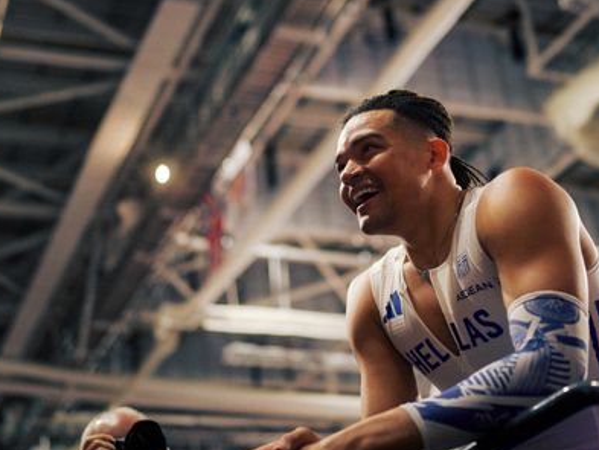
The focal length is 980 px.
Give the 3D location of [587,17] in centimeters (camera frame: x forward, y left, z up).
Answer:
(912, -268, 193)

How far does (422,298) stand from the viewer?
238cm

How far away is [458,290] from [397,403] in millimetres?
355

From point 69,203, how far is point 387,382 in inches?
266

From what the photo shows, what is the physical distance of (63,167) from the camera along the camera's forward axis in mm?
9599

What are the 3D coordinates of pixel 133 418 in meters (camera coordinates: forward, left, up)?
(3.72, 0.63, -0.73)

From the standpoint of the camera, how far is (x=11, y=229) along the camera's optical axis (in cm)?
1156

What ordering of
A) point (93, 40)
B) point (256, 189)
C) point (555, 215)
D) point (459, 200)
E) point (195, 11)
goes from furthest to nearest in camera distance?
point (256, 189)
point (93, 40)
point (195, 11)
point (459, 200)
point (555, 215)

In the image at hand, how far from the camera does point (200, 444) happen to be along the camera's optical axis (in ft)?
55.2

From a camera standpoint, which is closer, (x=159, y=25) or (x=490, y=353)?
(x=490, y=353)

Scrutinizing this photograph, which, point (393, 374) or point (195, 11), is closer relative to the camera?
point (393, 374)

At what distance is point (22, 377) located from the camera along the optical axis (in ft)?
35.6

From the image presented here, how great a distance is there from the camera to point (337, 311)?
13325mm

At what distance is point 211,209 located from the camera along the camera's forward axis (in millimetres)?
9218

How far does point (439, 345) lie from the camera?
2.35 m

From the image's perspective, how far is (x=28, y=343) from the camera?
1138 centimetres

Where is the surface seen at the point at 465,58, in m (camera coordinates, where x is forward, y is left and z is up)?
(9.99, -1.70, 1.70)

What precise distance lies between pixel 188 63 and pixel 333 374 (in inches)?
311

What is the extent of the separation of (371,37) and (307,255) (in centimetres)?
290

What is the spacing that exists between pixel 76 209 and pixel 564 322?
7.43 m

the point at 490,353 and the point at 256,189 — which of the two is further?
the point at 256,189

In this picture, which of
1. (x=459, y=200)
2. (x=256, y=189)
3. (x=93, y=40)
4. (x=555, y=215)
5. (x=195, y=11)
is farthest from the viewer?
(x=256, y=189)

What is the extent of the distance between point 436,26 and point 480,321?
5256 millimetres
